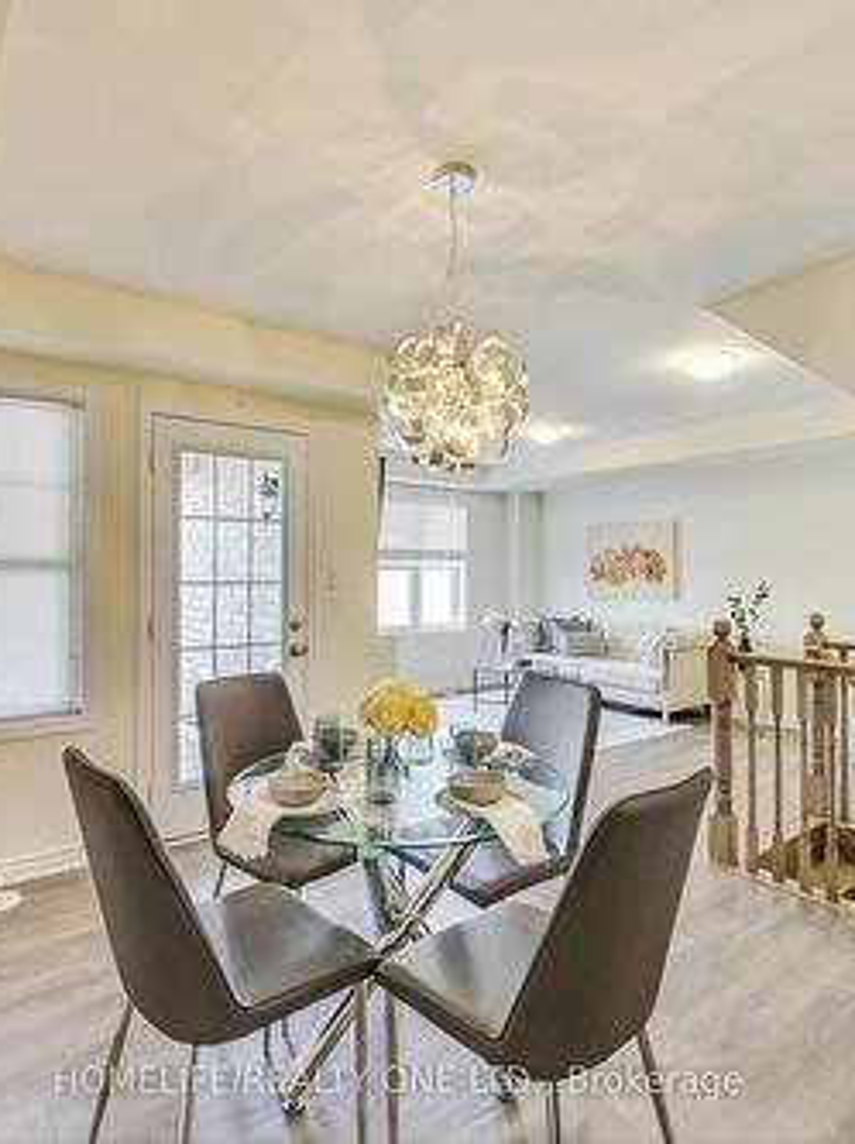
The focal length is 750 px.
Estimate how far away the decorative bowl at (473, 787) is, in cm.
187.8
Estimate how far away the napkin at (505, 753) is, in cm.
229.1
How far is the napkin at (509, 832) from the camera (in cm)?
172.2
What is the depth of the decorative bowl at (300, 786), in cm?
190.4
